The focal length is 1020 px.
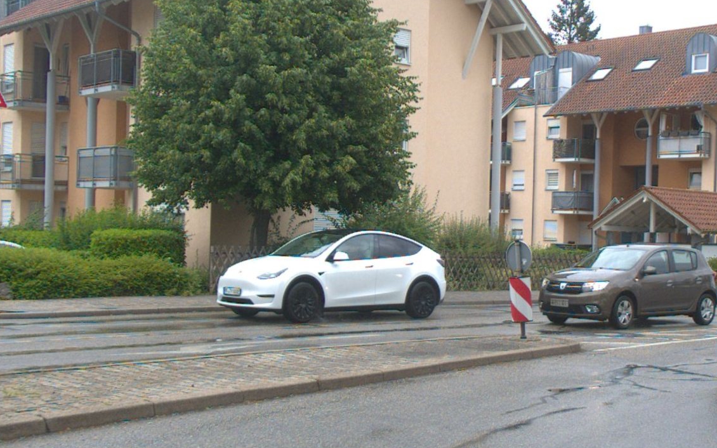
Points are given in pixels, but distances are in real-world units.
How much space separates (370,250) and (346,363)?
8.15m

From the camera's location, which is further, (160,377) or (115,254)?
(115,254)

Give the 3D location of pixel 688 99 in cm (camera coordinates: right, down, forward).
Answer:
(1648, -593, 5060)

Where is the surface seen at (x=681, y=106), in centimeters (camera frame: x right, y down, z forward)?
(1608, -556, 5031)

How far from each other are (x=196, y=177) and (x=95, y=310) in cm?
594

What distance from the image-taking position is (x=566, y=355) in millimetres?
13517

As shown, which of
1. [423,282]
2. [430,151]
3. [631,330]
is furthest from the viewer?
[430,151]

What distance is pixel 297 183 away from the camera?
2290cm

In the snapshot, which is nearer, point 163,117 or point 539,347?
point 539,347

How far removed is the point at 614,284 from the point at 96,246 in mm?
12065

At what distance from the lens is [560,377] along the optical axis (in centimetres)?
1116

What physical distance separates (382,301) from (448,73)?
17.4 metres

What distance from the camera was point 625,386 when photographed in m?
10.8

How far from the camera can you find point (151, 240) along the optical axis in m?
23.5

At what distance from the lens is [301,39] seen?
80.5 ft

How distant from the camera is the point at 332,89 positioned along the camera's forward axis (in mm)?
23816

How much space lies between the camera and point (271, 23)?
23399 mm

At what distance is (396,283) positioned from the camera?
1929 cm

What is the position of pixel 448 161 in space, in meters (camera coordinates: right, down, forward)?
(3.10, -2.05, 35.20)

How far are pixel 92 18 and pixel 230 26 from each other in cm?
1169

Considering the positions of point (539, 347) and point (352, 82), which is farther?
point (352, 82)

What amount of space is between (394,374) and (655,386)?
283 centimetres

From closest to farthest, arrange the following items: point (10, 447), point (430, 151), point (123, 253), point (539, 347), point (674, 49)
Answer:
1. point (10, 447)
2. point (539, 347)
3. point (123, 253)
4. point (430, 151)
5. point (674, 49)
